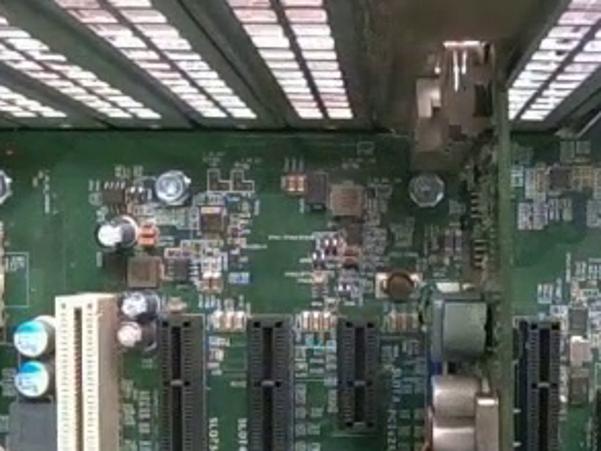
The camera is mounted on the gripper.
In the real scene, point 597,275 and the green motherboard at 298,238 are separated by 7.0 centimeters, point to point.
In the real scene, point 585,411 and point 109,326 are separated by 11.1 centimeters, point to point.
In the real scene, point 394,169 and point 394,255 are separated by 2.0 centimeters, point to point.
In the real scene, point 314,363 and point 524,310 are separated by 5.0 centimeters, point to point.
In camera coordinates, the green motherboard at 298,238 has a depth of 19.0 centimeters.
